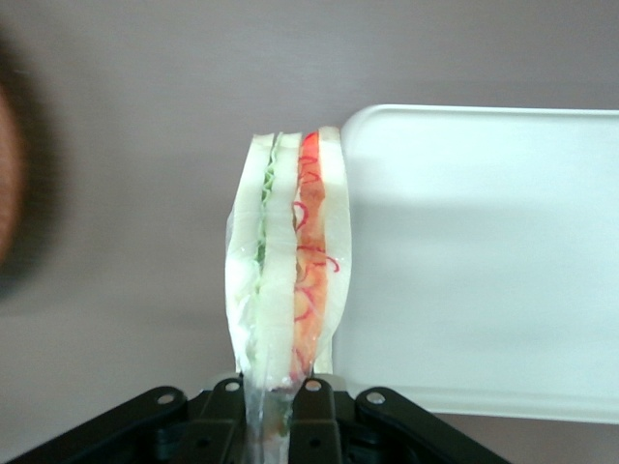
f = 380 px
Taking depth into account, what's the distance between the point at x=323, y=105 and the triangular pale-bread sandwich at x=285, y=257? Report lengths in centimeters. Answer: That's roughly 19.0 cm.
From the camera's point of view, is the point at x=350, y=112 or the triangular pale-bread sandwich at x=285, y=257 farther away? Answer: The point at x=350, y=112 lies farther out.
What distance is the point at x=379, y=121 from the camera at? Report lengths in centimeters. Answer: Roughly 28.8 cm from the viewpoint.
